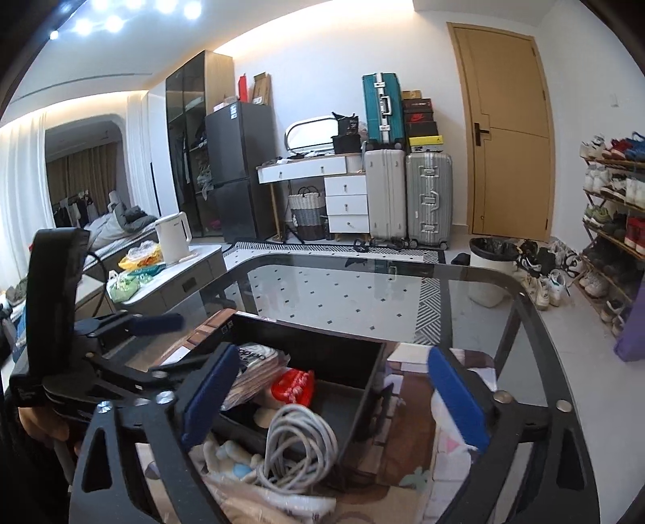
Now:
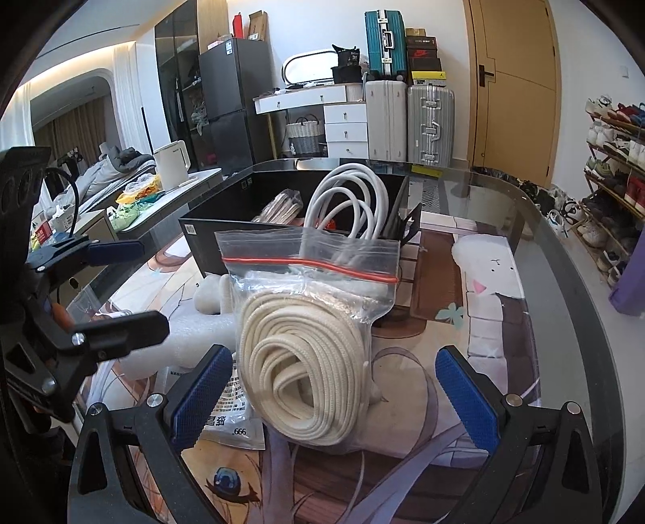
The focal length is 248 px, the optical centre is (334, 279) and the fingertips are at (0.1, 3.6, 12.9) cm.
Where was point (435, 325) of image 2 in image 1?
[397, 490]
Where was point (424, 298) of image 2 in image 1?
[392, 462]
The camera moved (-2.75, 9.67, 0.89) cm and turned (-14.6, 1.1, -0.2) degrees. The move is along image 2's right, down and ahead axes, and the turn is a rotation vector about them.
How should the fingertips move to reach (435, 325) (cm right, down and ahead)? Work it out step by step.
Match in image 1: (397, 490)
Lens distortion: too large to triangulate
Estimated depth ≈ 17.2 cm
Right of the camera ≈ 7.5 cm
Down from the camera ≈ 3.4 cm
Offset = (right, down, depth) - fingertips = (7.5, 3.4, 17.2) - (0.1, 3.6, 12.9) = (7.4, -0.2, 4.3) cm
Would the fingertips close on that exact spot? no
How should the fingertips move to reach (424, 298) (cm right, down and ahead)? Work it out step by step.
Match in image 1: (392, 462)
Lens distortion: too large to triangulate
Estimated depth ≈ 19.3 cm
Right of the camera ≈ 7.3 cm
Down from the camera ≈ 1.6 cm
Offset = (right, down, depth) - fingertips = (7.3, 1.6, 19.3) - (0.1, 3.6, 12.9) = (7.2, -2.0, 6.4) cm
Would the fingertips close on that exact spot? no
